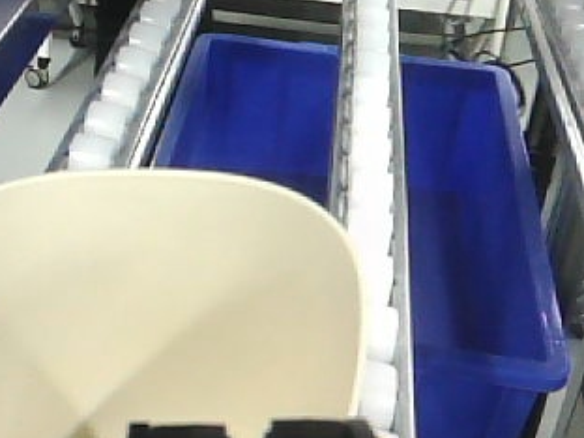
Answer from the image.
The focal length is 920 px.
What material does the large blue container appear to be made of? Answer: The large blue container appears to be made of plastic.
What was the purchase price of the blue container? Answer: Cannot be determined from the photo.
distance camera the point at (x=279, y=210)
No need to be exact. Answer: 10 inches
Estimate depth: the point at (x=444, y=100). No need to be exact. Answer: 41 inches
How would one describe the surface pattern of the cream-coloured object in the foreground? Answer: Plain, with soft shading.
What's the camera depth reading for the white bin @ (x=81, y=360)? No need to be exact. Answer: 11 inches
